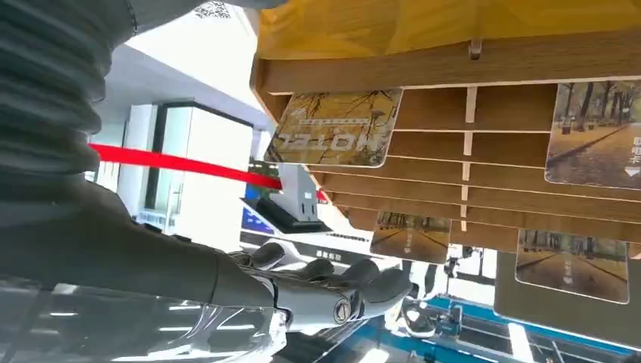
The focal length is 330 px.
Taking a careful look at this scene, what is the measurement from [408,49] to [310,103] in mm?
48

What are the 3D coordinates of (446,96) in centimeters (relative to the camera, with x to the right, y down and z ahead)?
(5.7, -4.0, 14.8)

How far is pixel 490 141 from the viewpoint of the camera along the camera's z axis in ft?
0.522

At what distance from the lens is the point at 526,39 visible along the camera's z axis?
11.3 cm

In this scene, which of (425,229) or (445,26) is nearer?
(445,26)

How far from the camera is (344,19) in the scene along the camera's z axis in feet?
0.474

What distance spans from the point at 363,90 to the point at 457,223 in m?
0.143

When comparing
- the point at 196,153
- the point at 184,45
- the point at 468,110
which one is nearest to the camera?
the point at 468,110

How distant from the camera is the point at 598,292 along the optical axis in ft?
0.585

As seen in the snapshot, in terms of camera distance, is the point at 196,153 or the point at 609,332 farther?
the point at 196,153

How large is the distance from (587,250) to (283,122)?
0.627 feet

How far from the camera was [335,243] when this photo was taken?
6.912m

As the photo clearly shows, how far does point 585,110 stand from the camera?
12.0cm

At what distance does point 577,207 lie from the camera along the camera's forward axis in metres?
0.176

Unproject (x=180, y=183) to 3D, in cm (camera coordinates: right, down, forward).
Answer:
(-141.4, -0.8, 327.8)

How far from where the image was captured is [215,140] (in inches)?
145.86

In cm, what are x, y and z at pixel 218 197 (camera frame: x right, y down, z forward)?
(-115.0, 14.4, 368.2)

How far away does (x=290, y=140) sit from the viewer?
14.2cm

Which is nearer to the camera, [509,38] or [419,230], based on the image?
[509,38]

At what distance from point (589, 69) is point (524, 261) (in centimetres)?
13.3

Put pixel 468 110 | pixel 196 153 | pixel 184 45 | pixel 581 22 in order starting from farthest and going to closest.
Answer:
pixel 196 153
pixel 184 45
pixel 468 110
pixel 581 22

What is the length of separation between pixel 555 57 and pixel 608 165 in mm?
47

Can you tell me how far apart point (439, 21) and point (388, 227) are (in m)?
0.148
